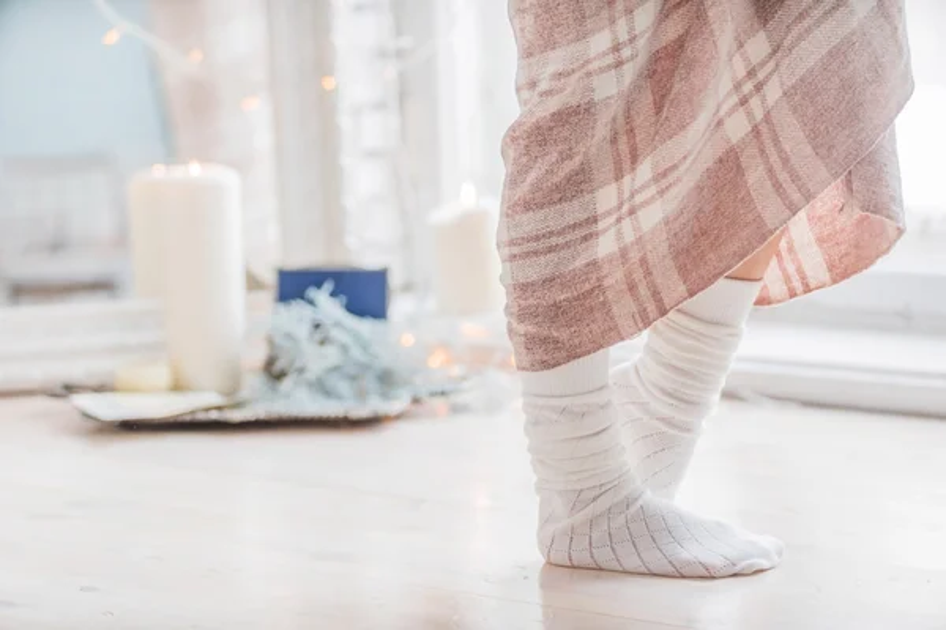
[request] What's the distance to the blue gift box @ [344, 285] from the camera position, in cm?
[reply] 238.2 centimetres from the camera.
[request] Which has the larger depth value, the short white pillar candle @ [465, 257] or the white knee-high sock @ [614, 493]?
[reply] The short white pillar candle lies farther out.
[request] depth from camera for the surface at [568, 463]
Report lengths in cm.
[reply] 179.0 centimetres.
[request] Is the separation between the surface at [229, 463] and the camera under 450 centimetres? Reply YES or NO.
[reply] YES
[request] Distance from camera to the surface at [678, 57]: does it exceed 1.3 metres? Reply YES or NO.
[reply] YES
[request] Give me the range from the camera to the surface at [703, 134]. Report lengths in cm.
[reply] It's 172.8 centimetres away.
